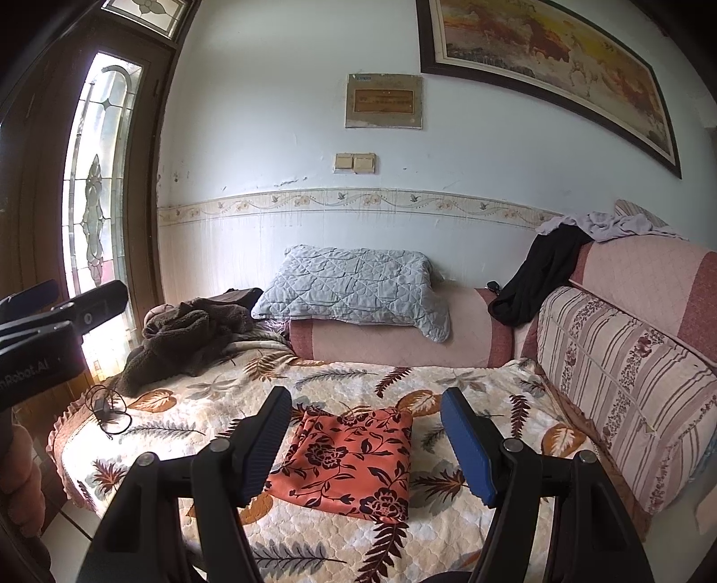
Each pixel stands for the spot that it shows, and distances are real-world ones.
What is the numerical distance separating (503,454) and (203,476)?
0.316ft

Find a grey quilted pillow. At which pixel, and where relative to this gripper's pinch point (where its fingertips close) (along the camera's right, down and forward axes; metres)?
(354, 285), offset (-0.030, -0.135, 0.737)

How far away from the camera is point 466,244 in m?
1.069

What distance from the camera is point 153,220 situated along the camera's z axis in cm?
104.0

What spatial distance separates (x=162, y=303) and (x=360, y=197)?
116.7 centimetres

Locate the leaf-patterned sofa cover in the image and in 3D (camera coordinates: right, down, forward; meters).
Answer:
(484,381), at (0.377, 0.203, 0.786)

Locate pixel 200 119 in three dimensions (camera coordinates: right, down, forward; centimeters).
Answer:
(-83.7, -101.2, 95.0)

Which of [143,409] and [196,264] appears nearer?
[143,409]

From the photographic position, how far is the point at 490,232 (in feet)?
3.415

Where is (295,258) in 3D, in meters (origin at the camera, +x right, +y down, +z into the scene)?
(-0.262, -0.224, 1.026)

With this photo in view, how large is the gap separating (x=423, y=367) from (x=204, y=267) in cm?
114.5

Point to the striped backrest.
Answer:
(628, 372)

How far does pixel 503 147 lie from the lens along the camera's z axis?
2.994 ft

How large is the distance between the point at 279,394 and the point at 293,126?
4.103ft

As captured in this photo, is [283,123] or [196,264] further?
[196,264]

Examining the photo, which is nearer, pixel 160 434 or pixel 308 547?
pixel 308 547

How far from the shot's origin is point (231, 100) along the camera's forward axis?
36.10 inches

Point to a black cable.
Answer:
[108,411]

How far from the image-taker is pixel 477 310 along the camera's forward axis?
0.929 metres

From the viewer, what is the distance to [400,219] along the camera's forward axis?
1068mm

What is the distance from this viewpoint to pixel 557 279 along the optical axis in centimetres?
74.5
